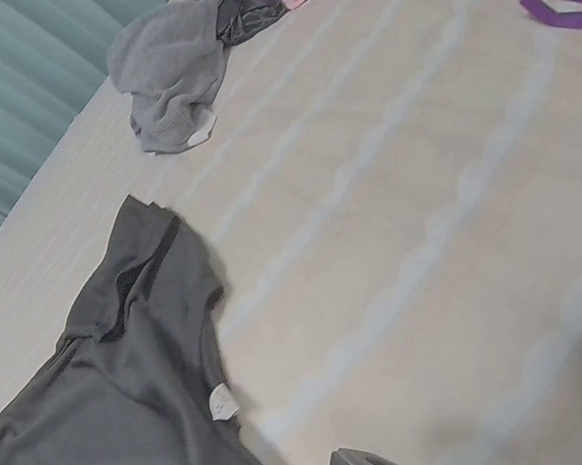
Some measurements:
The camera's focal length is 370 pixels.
Can you tell how far the spot at pixel (x=153, y=252) is from the camera? Answer in centimeters.
Answer:
31 cm
Distance of the spot at pixel (x=57, y=391) relative to the spot at pixel (x=153, y=252)? Answer in centimeters.
Answer:
18 cm
Let me know the depth of the spot at pixel (x=390, y=22). Answer in centimeters.
Answer:
32 cm
Find which of the spot at pixel (x=57, y=391) and the spot at pixel (x=253, y=46) lies farther from the camera.
Answer:
the spot at pixel (x=253, y=46)
